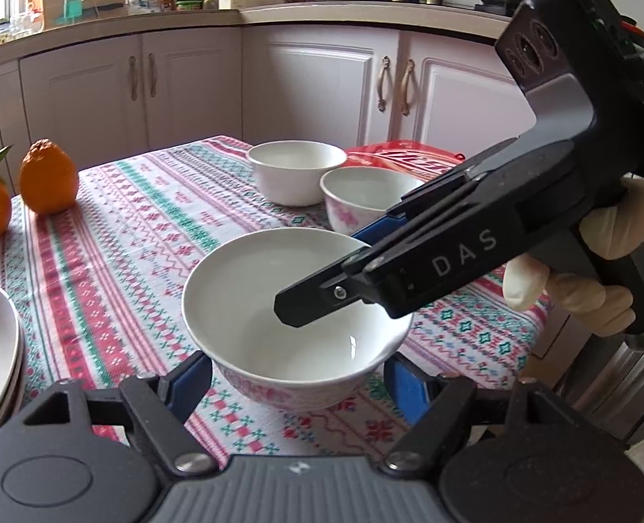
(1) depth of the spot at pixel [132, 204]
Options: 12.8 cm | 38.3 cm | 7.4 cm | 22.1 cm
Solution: 38.3 cm
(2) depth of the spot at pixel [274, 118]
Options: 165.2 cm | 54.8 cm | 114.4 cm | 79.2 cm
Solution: 114.4 cm
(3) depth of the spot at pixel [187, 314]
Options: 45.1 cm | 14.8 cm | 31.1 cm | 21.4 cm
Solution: 14.8 cm
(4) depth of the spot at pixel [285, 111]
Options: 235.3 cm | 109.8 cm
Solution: 109.8 cm
